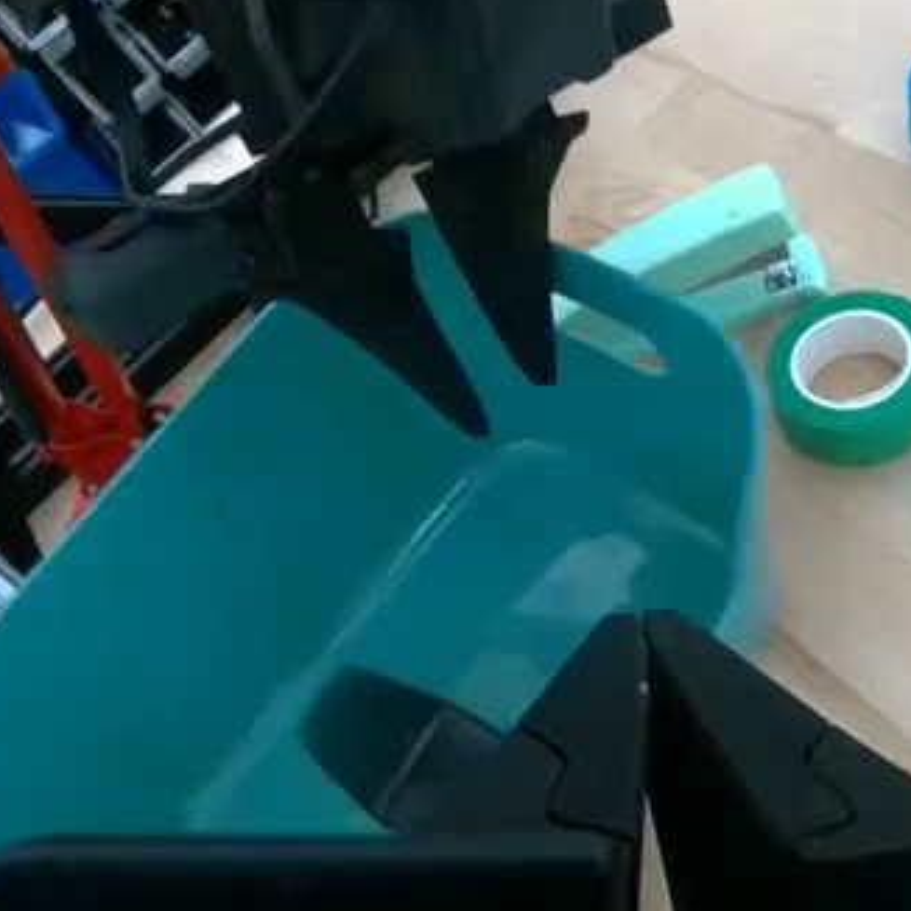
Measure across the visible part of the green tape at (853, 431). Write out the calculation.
Physical size ≈ 6.5 cm
Edge pixels: (856, 292), (856, 465)
Apparent size = 465 - 292 = 173 px
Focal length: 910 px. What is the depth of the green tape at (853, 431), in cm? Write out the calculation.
Distance = focal length · physical size / apparent size = 910 · 6.5 / 173 = 34.2 cm
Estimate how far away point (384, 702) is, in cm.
35.1
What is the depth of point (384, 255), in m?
0.228
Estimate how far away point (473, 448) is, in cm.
37.8
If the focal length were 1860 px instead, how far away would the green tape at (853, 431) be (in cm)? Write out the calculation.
Distance = focal length · physical size / apparent size = 1860 · 6.5 / 173 = 69.9 cm
